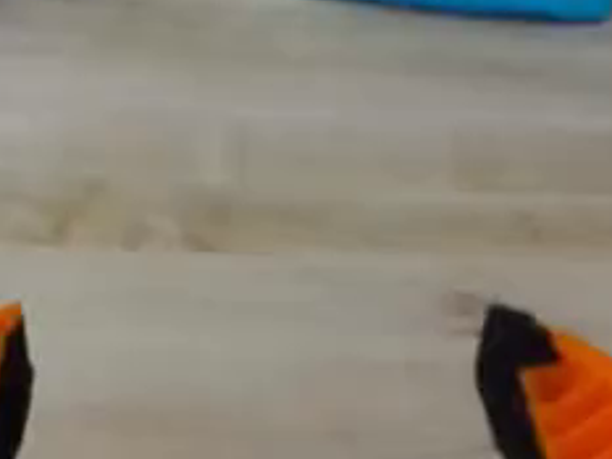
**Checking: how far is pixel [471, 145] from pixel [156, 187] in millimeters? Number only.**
182

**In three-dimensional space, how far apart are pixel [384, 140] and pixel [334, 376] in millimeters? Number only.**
152

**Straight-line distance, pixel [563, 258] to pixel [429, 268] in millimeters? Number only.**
74

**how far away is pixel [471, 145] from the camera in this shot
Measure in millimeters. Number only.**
562

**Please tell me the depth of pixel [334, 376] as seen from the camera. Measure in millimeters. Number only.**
476

